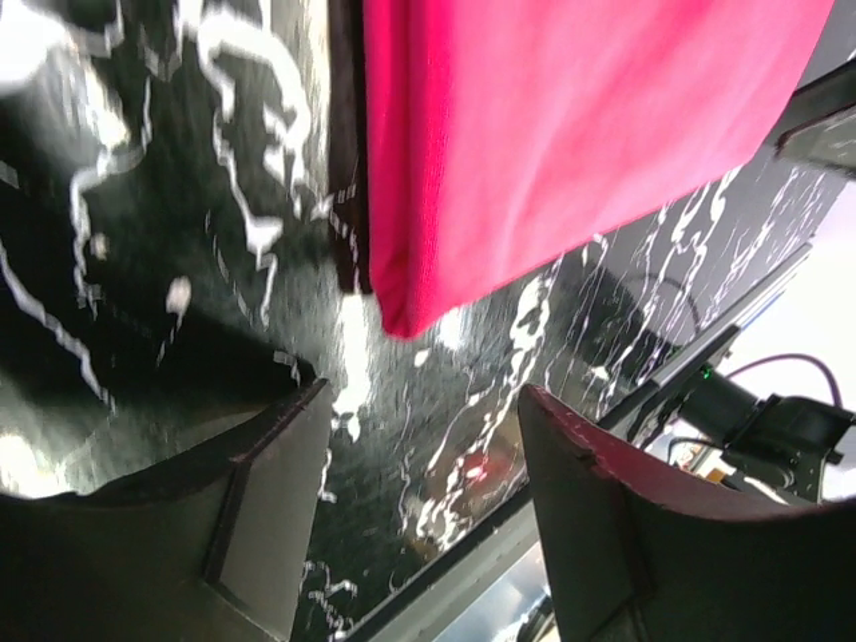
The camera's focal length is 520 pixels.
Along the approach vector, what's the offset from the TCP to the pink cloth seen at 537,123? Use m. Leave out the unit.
0.036
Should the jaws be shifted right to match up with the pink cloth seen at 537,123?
Yes
